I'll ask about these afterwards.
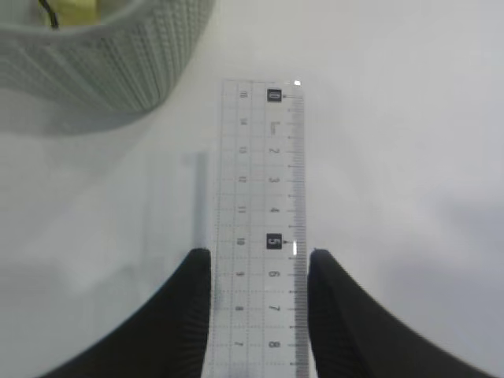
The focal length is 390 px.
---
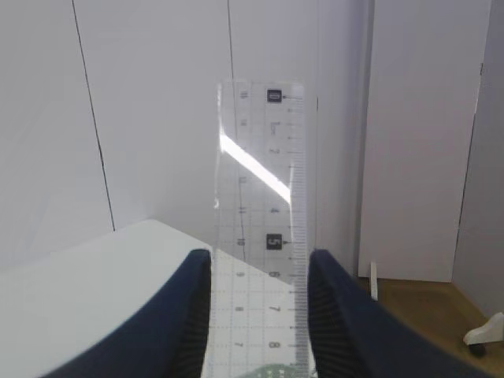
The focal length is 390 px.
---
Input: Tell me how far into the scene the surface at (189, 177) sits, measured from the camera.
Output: Approx. 1.060 m.
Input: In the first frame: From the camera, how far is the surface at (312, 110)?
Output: Approx. 0.220 m.
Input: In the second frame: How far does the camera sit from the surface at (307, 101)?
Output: Approx. 1.369 m.
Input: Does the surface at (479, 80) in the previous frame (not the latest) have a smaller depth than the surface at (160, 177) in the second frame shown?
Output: Yes.
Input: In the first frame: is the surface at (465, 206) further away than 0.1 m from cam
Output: Yes.
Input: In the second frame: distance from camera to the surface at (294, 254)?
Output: Approx. 0.126 m.
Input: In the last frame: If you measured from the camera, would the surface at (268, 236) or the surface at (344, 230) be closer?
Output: The surface at (268, 236).
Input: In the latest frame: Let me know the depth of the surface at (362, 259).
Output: Approx. 1.812 m.
